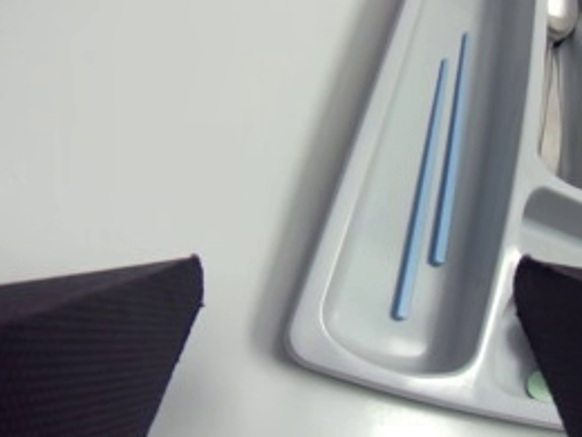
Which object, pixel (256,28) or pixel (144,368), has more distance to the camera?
pixel (256,28)
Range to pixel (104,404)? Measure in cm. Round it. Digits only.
8
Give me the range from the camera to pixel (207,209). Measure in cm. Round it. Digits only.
26
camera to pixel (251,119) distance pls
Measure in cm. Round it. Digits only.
28
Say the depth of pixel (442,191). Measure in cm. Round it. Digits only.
28
